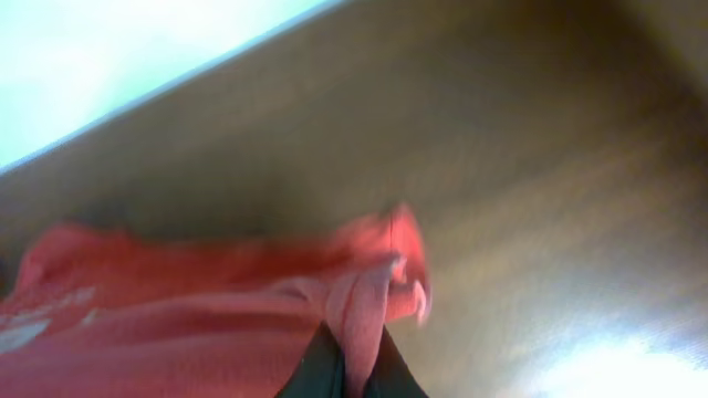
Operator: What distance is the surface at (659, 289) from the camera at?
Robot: 417mm
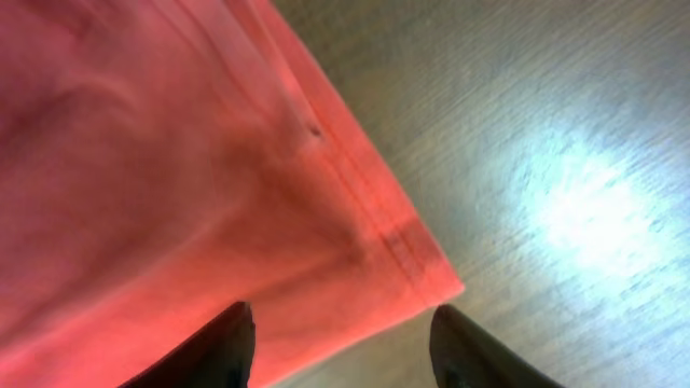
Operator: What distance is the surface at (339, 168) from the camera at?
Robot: 115mm
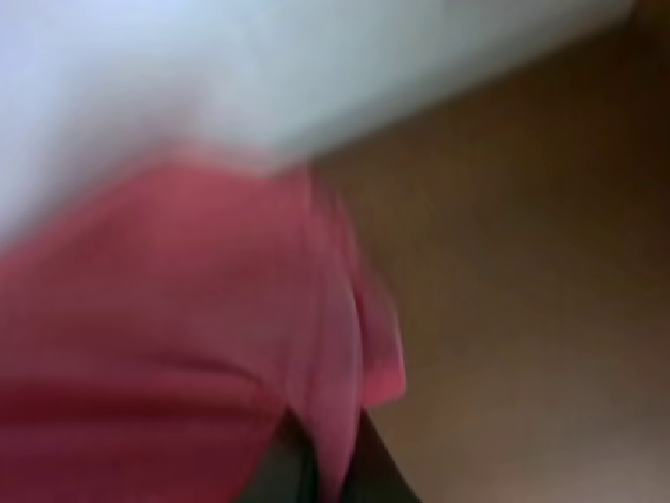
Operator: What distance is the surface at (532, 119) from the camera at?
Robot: 521mm
